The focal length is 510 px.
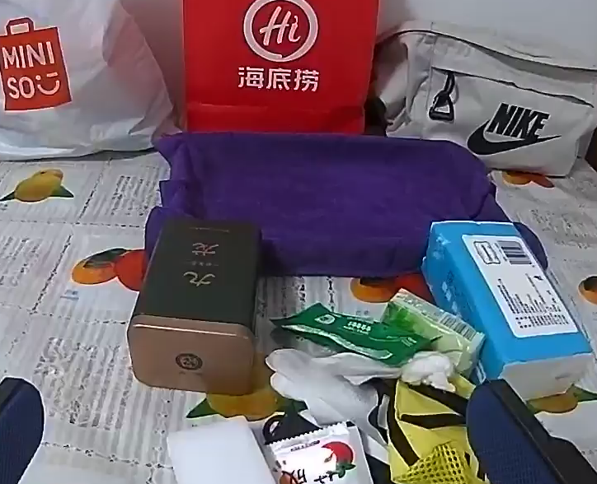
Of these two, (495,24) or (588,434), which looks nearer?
(588,434)

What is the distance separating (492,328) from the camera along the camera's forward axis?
13.39 inches

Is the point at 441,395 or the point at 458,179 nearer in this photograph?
the point at 441,395

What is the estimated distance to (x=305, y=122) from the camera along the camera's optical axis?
62.0cm

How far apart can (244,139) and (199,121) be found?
83 millimetres

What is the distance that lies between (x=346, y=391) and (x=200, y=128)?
0.43m

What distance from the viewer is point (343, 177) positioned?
58.4 centimetres

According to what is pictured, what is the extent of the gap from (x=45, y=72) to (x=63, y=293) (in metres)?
0.25

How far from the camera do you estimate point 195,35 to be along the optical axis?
1.803 feet

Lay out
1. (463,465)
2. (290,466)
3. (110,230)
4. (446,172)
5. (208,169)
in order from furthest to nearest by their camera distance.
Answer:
(446,172) > (208,169) > (110,230) > (290,466) > (463,465)

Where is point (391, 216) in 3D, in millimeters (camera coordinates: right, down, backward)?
(98, -26, -528)

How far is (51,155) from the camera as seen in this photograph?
54.8 centimetres

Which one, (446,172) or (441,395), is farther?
(446,172)

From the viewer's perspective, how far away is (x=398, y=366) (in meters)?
0.31

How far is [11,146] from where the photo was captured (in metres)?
0.54

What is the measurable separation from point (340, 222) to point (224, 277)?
19.5 centimetres

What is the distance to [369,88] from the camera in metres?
0.60

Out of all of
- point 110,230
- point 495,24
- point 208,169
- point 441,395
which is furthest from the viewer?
point 495,24

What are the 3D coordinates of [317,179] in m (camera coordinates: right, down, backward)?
(0.021, -0.070, -0.574)

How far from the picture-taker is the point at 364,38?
0.56 m

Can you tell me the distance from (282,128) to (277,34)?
12.2 centimetres

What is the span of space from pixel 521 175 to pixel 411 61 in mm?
225

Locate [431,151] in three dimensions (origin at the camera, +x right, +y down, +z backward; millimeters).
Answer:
(168, -112, -615)
